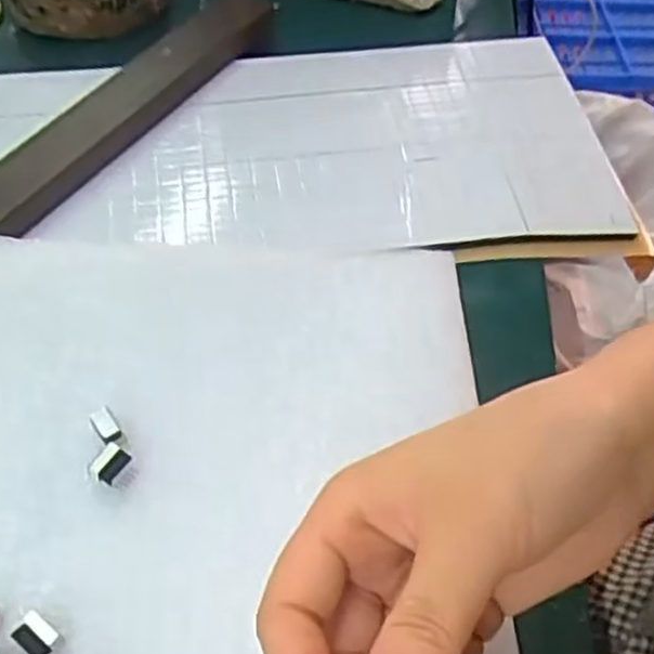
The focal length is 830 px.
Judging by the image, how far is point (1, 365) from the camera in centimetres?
31.0

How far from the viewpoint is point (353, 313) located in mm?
340

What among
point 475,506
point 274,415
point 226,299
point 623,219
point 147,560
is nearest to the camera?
point 475,506

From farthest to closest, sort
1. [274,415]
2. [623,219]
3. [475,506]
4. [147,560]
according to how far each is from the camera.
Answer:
[623,219], [274,415], [147,560], [475,506]

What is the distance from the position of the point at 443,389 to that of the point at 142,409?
114 millimetres

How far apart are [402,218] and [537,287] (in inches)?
2.72

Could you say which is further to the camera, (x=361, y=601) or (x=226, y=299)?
(x=226, y=299)

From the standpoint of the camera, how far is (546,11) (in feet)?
3.61

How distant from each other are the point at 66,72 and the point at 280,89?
0.12 metres

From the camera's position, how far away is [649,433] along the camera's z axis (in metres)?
0.23

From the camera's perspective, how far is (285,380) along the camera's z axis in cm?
31.4

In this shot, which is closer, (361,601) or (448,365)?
(361,601)

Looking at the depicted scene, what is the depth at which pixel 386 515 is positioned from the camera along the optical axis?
0.22 meters

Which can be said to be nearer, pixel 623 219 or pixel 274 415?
pixel 274 415

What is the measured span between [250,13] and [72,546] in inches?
12.47

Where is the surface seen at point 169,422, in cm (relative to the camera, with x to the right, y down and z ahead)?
(-5.7, 3.5, 30.0)

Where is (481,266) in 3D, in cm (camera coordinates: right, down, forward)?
(7.0, -2.7, 37.5)

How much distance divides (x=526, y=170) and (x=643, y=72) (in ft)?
2.38

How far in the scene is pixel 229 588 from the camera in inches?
10.33

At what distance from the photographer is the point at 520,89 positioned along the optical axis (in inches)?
17.47

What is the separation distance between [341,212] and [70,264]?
123 millimetres

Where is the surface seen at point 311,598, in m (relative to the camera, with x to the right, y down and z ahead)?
(-0.004, 0.071, 0.212)

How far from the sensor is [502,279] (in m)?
0.37
